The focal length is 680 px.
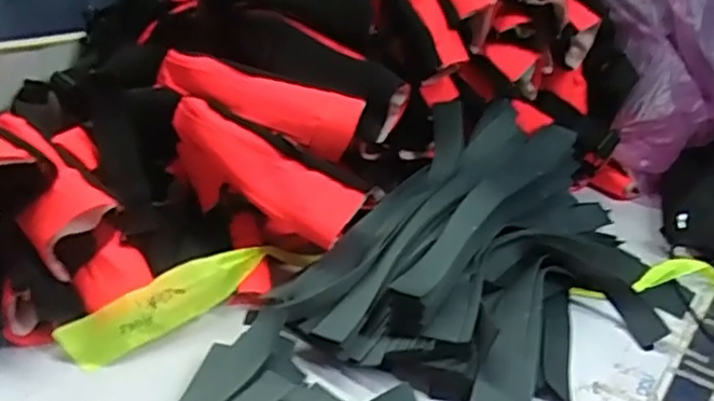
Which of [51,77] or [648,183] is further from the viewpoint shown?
[648,183]

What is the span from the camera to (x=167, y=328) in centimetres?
66.0

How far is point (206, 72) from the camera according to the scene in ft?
2.447

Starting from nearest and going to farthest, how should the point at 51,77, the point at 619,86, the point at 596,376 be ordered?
the point at 596,376, the point at 51,77, the point at 619,86

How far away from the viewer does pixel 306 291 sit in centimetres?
68.3

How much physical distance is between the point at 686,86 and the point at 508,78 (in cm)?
38.9

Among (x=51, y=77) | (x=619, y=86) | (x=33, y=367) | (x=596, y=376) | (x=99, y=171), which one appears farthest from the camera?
(x=619, y=86)

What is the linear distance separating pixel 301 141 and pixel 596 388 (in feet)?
1.314

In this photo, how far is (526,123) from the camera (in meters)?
0.942

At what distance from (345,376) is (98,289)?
9.96 inches

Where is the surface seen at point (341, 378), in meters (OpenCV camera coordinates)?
(-0.015, 0.168, 0.644)

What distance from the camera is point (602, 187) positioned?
108.3 cm

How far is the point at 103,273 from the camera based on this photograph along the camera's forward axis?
676mm

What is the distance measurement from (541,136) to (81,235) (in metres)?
0.616

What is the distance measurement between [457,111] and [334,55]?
18.4 centimetres

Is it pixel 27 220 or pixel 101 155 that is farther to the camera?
pixel 101 155

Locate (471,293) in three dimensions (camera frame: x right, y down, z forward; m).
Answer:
(0.113, 0.092, 0.674)

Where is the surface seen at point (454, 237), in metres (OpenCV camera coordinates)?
(0.099, 0.038, 0.693)

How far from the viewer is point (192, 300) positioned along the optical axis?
676mm

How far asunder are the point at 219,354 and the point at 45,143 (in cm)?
29.7

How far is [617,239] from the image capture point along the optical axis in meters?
0.910

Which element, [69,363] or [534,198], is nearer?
[69,363]

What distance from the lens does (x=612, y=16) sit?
1.002m
